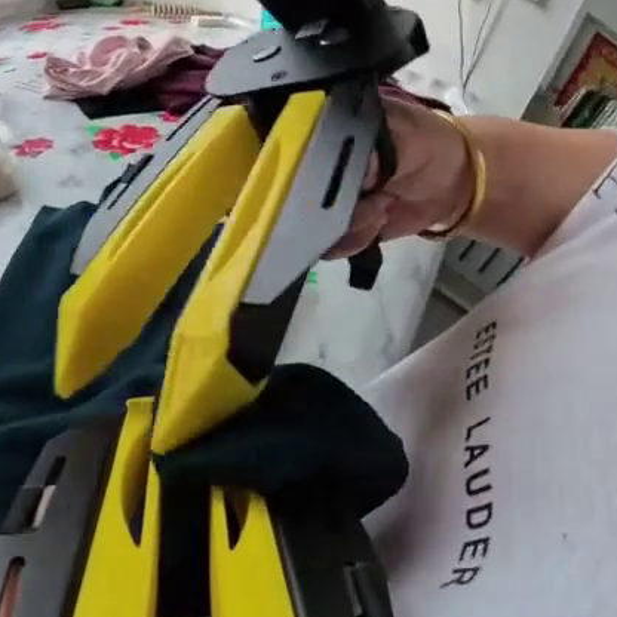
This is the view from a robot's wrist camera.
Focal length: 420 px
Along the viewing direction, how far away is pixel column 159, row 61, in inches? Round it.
33

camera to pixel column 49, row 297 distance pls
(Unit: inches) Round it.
15

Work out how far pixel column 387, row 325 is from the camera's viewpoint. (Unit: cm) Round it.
55

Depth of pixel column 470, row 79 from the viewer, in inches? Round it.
59

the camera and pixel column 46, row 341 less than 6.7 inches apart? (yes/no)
No.

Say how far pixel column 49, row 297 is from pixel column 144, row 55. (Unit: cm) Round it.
76

